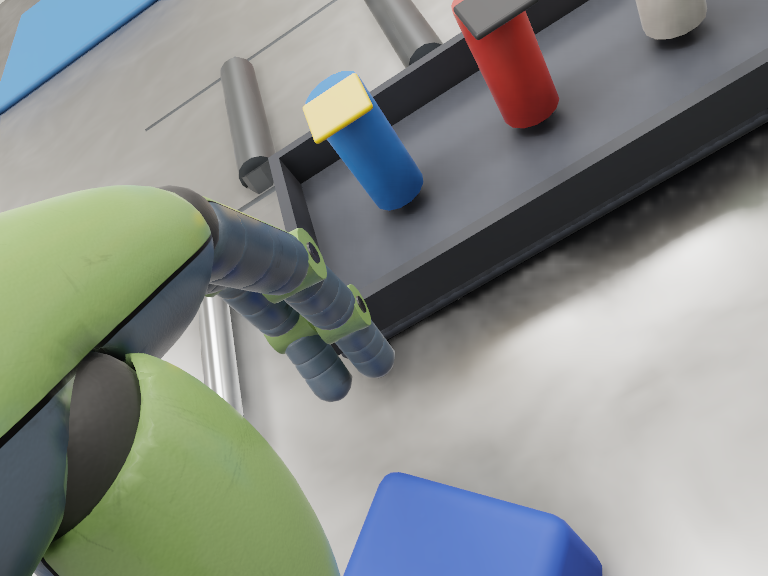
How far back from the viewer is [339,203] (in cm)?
34.8

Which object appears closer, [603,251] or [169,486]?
[169,486]

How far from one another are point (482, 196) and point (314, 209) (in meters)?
0.096

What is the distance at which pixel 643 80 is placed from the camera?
294 mm

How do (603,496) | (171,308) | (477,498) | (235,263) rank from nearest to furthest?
(171,308)
(235,263)
(477,498)
(603,496)

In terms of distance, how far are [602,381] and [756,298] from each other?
0.187ft

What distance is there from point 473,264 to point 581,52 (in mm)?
129

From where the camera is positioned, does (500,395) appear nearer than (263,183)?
Yes

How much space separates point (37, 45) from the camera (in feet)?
2.641

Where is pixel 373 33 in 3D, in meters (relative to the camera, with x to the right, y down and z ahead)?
(-0.007, -0.169, 0.451)

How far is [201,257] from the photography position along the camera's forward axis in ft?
0.365

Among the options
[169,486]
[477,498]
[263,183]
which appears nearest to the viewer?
[169,486]

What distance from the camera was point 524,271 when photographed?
279mm

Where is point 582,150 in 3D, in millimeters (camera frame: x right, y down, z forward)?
(84, -58, 288)

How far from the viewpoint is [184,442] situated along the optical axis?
0.257 feet

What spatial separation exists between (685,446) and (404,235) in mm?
150

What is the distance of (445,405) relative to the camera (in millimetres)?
261

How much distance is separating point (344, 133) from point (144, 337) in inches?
7.87

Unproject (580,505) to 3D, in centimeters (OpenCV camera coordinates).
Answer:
(6.2, 6.9, 21.6)

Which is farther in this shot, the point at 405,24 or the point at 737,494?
the point at 405,24

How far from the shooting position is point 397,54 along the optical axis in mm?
414

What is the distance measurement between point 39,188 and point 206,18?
209 mm

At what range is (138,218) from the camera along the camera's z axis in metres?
0.102
